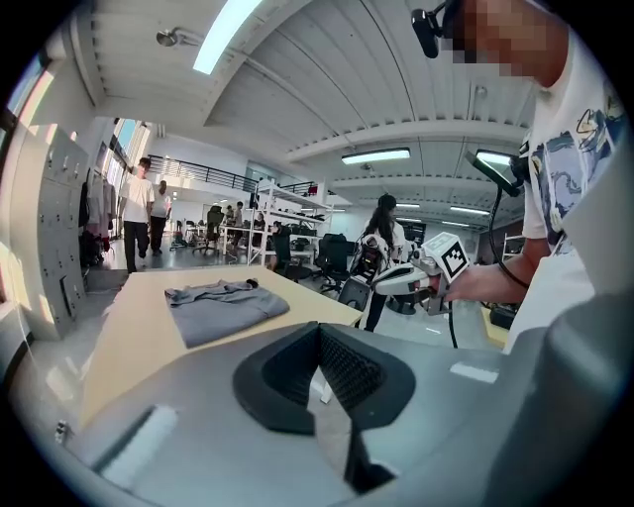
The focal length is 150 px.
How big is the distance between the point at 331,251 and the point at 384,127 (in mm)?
2308

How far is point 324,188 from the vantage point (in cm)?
423.3

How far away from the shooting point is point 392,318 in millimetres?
2064

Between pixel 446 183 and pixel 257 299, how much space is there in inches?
164.52

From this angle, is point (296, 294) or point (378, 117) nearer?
point (296, 294)

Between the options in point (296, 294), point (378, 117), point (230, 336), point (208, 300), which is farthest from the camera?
point (378, 117)

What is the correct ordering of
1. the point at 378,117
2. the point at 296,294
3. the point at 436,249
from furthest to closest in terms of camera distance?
the point at 378,117 → the point at 296,294 → the point at 436,249

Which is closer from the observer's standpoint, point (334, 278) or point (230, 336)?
point (230, 336)

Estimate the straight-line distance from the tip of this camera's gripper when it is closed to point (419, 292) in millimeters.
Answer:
274

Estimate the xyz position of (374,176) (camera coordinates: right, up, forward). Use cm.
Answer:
(164.5, 201.3, 366.8)

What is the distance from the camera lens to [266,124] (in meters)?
2.05

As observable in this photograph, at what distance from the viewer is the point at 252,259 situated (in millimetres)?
2958

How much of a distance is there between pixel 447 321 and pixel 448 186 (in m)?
2.89

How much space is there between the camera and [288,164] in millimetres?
3226

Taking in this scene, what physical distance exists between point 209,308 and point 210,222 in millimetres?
3430

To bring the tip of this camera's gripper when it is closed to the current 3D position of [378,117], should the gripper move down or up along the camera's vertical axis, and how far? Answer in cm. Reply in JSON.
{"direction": "up", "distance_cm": 192.0}

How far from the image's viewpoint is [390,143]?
6.748 ft

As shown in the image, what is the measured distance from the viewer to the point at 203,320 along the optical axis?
1.367 ft

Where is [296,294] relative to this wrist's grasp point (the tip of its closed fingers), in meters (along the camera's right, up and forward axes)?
(-0.109, -0.199, 0.718)

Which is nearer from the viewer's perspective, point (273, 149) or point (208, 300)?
point (208, 300)

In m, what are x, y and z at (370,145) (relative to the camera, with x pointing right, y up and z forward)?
(1.011, 1.892, 2.257)

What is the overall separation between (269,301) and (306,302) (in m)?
0.21

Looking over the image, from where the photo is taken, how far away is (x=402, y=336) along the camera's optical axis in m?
1.63

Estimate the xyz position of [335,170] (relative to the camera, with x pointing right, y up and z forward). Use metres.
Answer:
(0.562, 2.154, 3.733)

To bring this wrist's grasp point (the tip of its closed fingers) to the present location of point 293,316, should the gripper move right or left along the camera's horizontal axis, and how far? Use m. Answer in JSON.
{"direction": "left", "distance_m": 0.096}

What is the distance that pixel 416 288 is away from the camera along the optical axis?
0.838ft

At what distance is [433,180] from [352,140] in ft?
7.52
